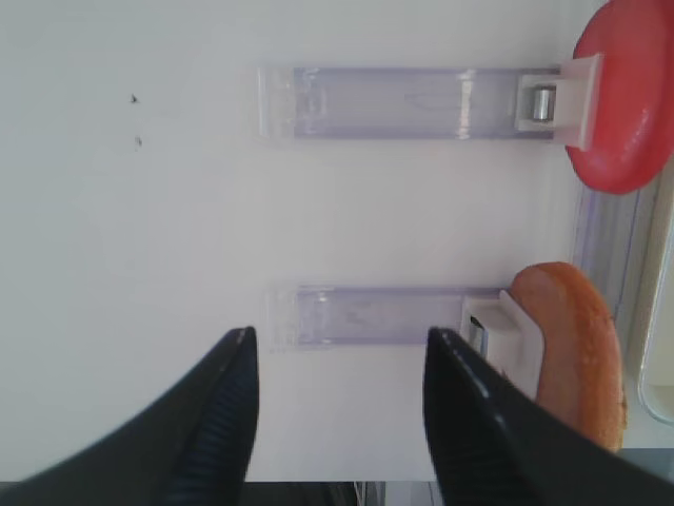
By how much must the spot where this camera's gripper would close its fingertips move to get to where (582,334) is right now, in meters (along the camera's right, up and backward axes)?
(0.093, -0.012, -0.079)

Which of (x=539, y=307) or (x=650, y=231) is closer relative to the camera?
(x=539, y=307)

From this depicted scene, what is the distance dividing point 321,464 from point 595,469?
27.6 cm

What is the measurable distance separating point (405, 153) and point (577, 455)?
208 millimetres

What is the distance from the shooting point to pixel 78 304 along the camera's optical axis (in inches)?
11.14

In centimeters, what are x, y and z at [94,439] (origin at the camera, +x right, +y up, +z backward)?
(-14.3, -12.3, -30.6)

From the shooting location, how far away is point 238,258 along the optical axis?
0.28 metres

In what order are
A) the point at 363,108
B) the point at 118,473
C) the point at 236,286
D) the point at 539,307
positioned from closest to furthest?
the point at 118,473
the point at 539,307
the point at 363,108
the point at 236,286

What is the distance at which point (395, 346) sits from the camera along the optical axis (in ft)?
0.97

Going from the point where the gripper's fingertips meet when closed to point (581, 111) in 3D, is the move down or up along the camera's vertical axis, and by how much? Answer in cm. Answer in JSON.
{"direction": "up", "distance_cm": 7.7}

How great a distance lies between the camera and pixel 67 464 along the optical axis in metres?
0.07

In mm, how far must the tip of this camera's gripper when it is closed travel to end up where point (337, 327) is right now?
171

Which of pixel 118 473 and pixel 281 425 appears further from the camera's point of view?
pixel 281 425

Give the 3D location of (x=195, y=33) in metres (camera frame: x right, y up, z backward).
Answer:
(-0.068, 0.094, -0.248)

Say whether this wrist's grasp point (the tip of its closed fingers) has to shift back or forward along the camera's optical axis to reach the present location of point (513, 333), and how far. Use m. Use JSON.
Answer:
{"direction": "forward", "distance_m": 0.126}

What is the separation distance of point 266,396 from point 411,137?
169mm

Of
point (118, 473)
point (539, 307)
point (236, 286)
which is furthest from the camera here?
point (236, 286)

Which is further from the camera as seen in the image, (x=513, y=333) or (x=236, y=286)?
(x=236, y=286)

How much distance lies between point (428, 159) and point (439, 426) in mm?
181

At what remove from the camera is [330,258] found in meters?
0.28

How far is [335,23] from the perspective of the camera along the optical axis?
0.25m

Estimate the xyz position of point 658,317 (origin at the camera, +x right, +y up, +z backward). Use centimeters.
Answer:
(18.0, -4.9, -29.2)

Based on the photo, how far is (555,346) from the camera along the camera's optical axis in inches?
8.58

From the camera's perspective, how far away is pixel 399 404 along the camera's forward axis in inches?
11.99

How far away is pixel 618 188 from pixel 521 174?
0.06 metres

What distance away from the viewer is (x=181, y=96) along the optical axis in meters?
0.26
